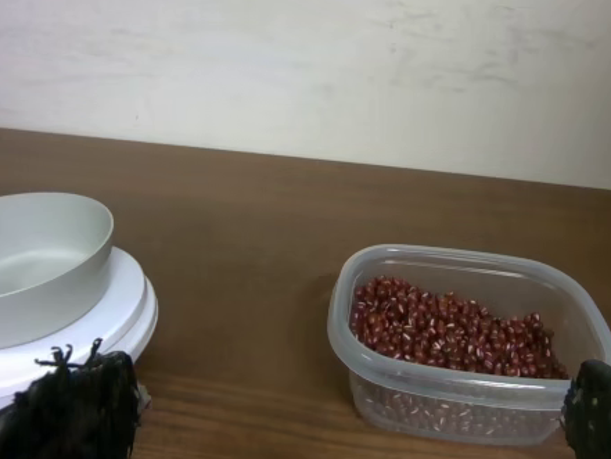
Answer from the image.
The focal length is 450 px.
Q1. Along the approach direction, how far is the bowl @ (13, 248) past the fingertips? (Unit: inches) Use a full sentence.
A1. Along the gripper's pointing direction, the bowl @ (13, 248) lies ahead of the fingertips by 8.0 in.

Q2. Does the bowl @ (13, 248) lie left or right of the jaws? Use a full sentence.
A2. Horizontally, the bowl @ (13, 248) is offset from the gripper to the left.

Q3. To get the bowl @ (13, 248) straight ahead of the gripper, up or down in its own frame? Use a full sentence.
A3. For pointing at the bowl @ (13, 248), the required vertical shift in gripper coordinates is down.

